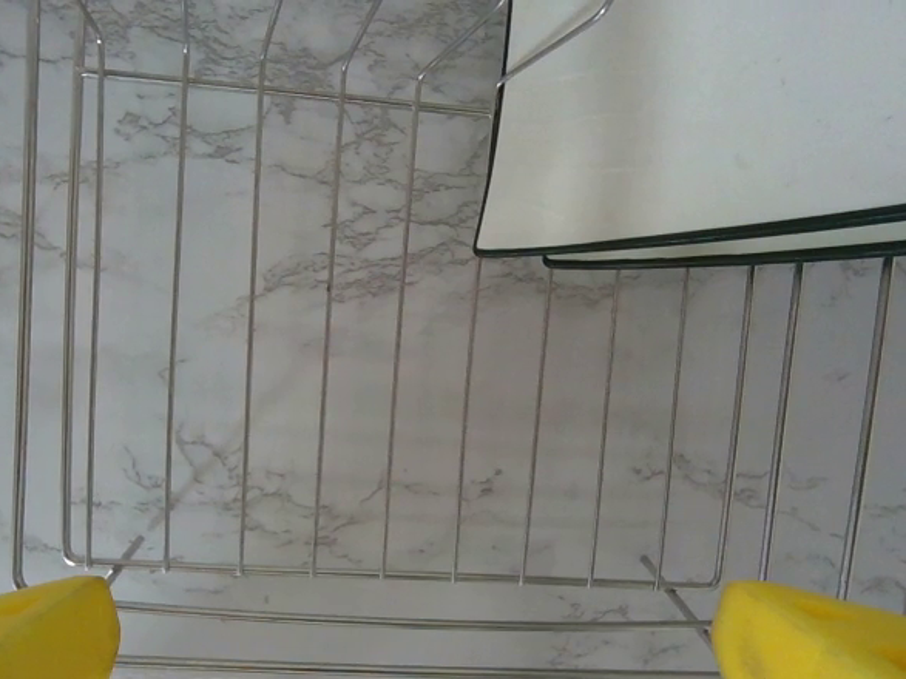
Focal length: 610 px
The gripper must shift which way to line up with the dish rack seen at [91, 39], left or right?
left
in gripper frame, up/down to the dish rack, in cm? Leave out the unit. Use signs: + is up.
9.5
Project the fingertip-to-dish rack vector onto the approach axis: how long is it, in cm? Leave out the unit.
21.9
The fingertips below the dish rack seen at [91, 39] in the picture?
yes
